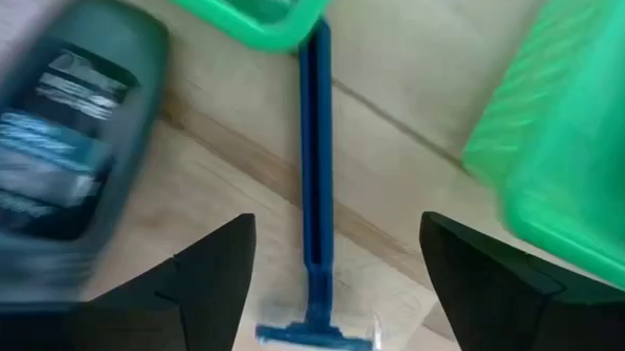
(1) Please compute the straight-line distance between the dark grey oval tube at pixel <51, 154> and point <205, 203>. Answer in centimeters. A rough figure will do. Don't use digits.
Solution: five centimetres
(2) Distance of point <205, 203> from the lens in centimeters? A rough figure will do. Don't use digits.
Solution: thirteen centimetres
(3) At what distance from the camera does the dark grey oval tube at pixel <51, 154> appear in centimeters? A rough figure will do. Don't use digits.
Solution: nine centimetres
(4) The thin blue razor at pixel <315, 143> is how far from the camera in centimeters? A rough figure will do. Don't use digits.
Solution: twelve centimetres
